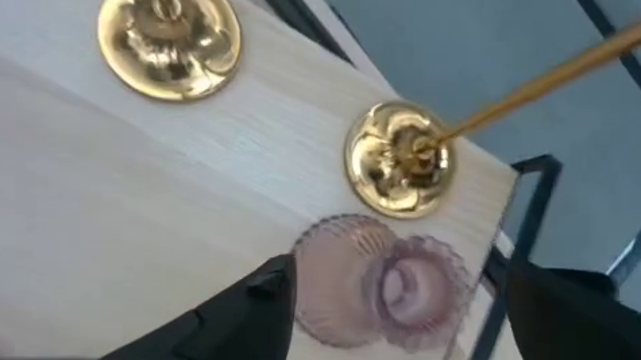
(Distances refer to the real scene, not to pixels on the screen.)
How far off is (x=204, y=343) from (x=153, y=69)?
0.180 m

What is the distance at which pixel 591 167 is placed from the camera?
1385 millimetres

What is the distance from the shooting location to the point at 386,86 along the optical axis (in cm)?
25.1

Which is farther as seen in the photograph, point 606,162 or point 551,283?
point 606,162

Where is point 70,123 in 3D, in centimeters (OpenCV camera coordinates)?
(-11.3, -2.6, 21.2)

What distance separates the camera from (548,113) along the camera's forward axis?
138.2 cm

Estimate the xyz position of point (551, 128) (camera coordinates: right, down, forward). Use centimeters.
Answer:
(75.1, -16.8, 137.3)

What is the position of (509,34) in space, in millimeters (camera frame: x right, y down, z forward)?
(627, -484, 1424)

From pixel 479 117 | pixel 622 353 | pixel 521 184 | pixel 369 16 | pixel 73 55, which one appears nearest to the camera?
pixel 622 353

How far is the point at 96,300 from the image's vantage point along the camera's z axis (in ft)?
0.667

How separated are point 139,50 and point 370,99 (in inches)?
4.59

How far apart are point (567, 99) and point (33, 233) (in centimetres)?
156.1

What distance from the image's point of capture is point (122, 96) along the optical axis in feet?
0.717

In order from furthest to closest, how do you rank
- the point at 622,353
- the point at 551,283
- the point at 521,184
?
the point at 521,184 → the point at 551,283 → the point at 622,353

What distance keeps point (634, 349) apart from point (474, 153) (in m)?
0.206

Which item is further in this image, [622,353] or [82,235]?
[82,235]

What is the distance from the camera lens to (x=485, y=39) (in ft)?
4.590

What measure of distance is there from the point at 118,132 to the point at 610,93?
167.9cm

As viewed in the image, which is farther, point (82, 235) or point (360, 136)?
point (360, 136)

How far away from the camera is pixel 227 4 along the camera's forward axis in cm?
23.0

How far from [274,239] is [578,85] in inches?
60.61

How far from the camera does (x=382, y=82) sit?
0.830ft

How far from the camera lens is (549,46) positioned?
4.771 feet
